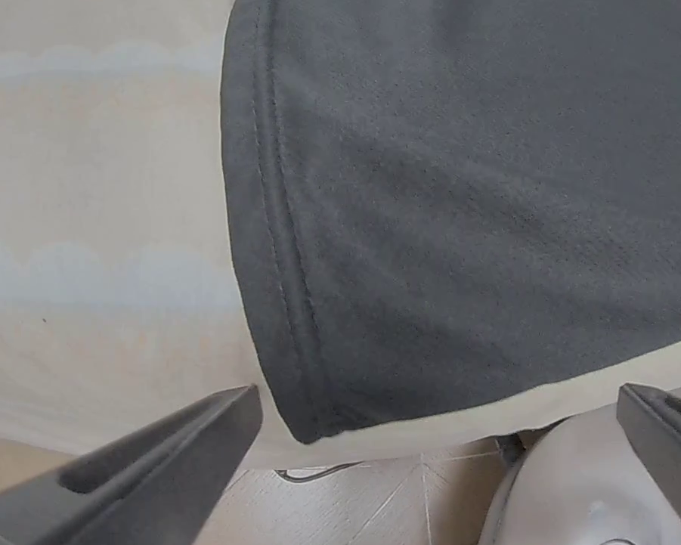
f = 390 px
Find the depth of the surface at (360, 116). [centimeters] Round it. roughly 11 centimeters
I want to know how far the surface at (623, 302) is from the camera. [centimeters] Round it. roughly 9 centimeters
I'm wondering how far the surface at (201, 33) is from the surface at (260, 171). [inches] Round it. roughly 3 inches
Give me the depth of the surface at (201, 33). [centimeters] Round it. roughly 13 centimeters
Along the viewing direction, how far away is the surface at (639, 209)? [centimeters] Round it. roughly 10 centimeters
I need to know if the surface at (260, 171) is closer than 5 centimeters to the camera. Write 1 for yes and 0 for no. 0
